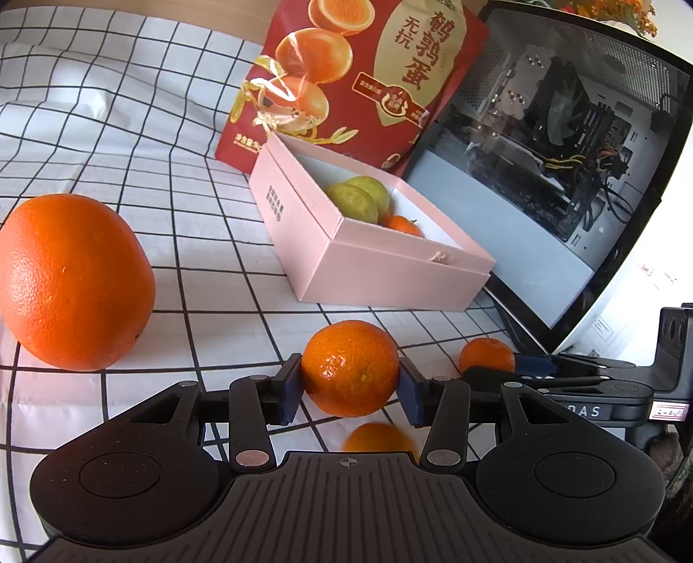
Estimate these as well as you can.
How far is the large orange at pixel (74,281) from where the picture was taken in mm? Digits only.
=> 77
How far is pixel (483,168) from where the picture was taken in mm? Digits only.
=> 451
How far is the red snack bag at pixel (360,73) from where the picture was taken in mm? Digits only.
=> 322
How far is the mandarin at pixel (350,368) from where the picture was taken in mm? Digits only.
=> 117
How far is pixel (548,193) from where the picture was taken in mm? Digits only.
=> 382
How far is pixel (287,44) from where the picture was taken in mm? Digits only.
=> 292
